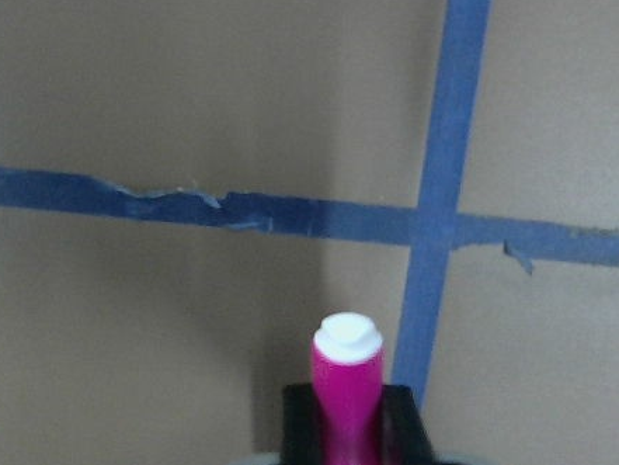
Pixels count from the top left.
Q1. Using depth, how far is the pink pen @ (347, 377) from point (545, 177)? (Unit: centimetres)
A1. 6.6 centimeters or so.

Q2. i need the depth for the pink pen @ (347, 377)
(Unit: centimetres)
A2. Depth: 14.2 centimeters.

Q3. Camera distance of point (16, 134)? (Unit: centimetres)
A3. I'd say 15.0 centimeters.

